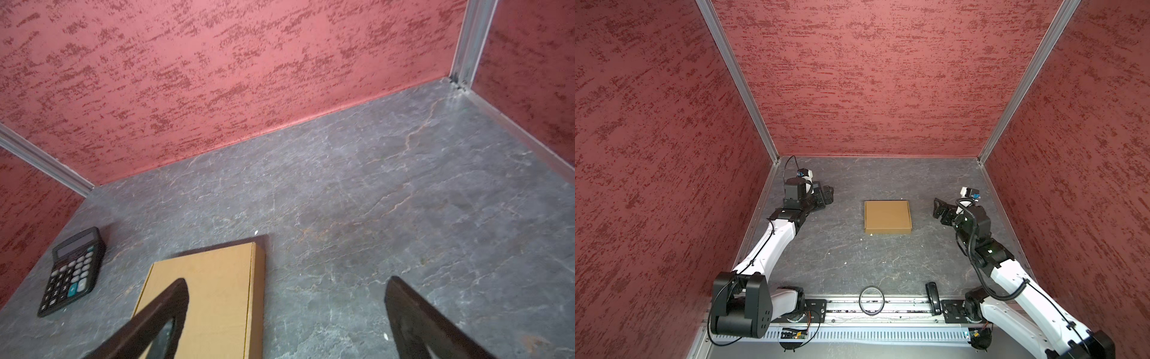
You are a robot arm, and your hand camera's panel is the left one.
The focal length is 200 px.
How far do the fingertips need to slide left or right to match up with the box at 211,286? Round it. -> left by 10 centimeters
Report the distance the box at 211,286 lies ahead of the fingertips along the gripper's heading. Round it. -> 13 centimeters
